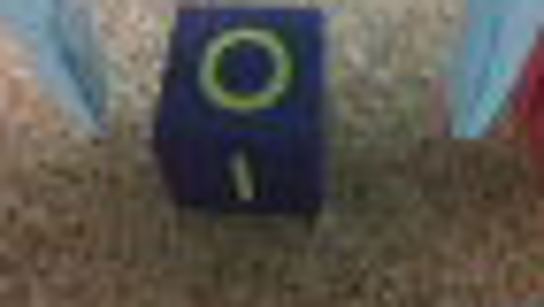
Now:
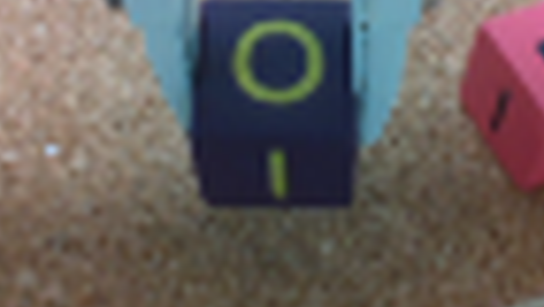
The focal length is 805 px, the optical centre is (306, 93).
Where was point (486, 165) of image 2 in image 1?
[518, 150]
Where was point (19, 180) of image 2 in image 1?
[22, 99]
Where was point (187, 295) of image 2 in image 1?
[170, 241]
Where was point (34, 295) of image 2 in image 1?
[15, 216]
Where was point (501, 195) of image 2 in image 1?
[530, 185]
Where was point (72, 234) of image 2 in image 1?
[65, 161]
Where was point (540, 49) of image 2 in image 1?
out of view
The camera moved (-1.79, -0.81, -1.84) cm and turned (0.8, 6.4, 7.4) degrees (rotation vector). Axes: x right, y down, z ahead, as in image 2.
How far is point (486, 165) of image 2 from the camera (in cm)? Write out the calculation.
Match in image 1: (518, 150)
Lens distortion: small
Without the rotation = (518, 150) rotated by (-0.8, -6.4, -7.4) degrees = (431, 138)
Disparity in x = 431 − 486 = -55 px
Pixels from centre = 431 − 306 = 125 px
Depth = (focal length × move right − pixels from centre × move ahead) / disparity = (805 × (-1.79) − 125 × (-1.84)) / (-55) = (-1440.95 − (-230)) / (-55) = -1210.95 / (-55) = 22.0 cm
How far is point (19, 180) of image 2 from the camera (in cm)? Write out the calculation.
Match in image 1: (22, 99)
Lens distortion: small
Without the rotation = (22, 99) rotated by (-0.8, -6.4, -7.4) degrees = (-80, 155)
Disparity in x = -80 − 19 = -99 px
Pixels from centre = -80 − 306 = -386 px
Depth = (focal length × move right − pixels from centre × move ahead) / disparity = (805 × (-1.79) − (-386) × (-1.84)) / (-99) = (-1440.95 − 710.24) / (-99) = -2151.19 / (-99) = 21.7 cm
